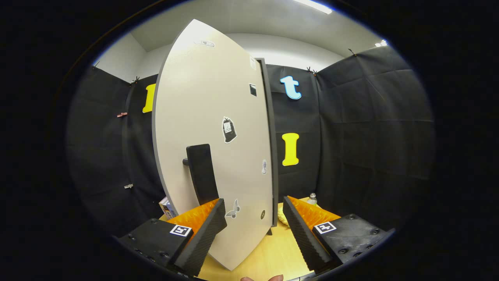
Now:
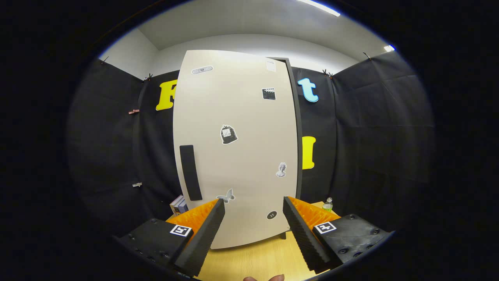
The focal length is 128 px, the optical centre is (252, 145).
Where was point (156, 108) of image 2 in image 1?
[143, 111]
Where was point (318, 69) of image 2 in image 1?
[302, 67]
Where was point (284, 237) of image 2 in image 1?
[270, 233]
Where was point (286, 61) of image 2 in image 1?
[262, 61]
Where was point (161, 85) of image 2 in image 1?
[147, 87]
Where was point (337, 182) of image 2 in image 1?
[324, 178]
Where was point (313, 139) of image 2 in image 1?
[296, 135]
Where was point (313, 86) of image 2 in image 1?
[296, 83]
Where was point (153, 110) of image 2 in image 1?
[140, 113]
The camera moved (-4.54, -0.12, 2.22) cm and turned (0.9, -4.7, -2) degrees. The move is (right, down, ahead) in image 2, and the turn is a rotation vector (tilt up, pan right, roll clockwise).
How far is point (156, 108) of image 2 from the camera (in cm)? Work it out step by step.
Same point in image 1: (143, 111)
Lens distortion: too large to triangulate
Estimated depth ≈ 74.2 cm
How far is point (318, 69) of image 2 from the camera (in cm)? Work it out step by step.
Same point in image 1: (302, 67)
Lens distortion: too large to triangulate
Estimated depth ≈ 93.5 cm
